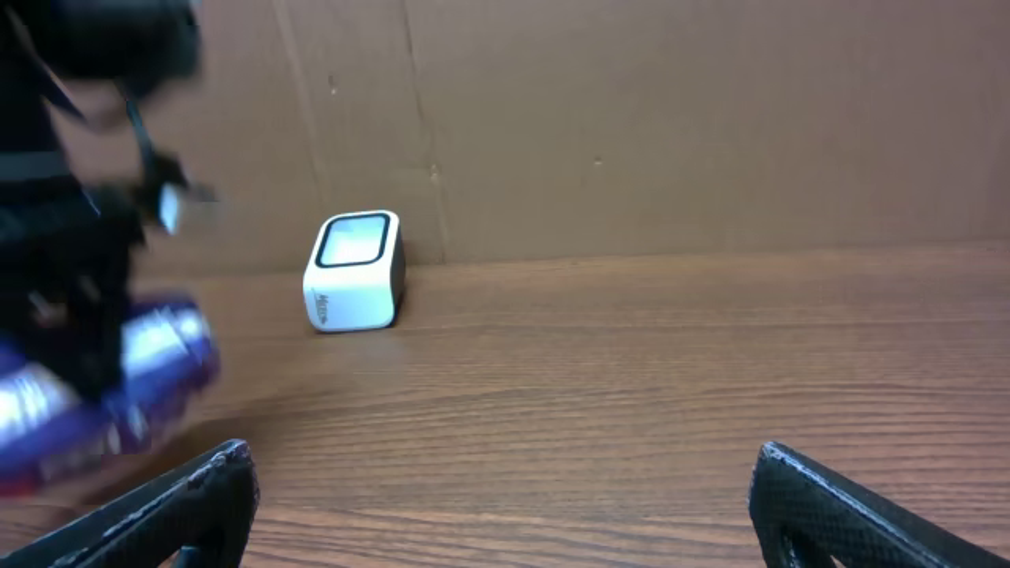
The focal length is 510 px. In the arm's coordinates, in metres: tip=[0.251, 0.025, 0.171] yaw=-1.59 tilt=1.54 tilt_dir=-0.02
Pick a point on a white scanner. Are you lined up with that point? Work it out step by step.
White scanner: pixel (354, 272)
Where the gripper would land, going straight down: below the image
Offset right in the image: about -0.162 m
Offset up in the image: about 0.390 m
Image right, in the arm's axes = (cos(yaw), sin(yaw)) = (cos(-1.59), sin(-1.59)) = (-0.019, -1.000)
Image up, in the arm's axes = (-sin(yaw), cos(yaw)) = (1.000, -0.019)
Move = offset right * image right + offset up * image up = -0.162 * (-0.019, -1.000) + 0.390 * (1.000, -0.019) = (0.393, 0.155) m
Target = tip + move = (0.251, 0.025) + (0.393, 0.155) = (0.644, 0.180) m
Distance to move = sqrt(0.393^2 + 0.155^2) = 0.422 m
Lined up (within 0.02 m)? 0.422 >= 0.02, so no
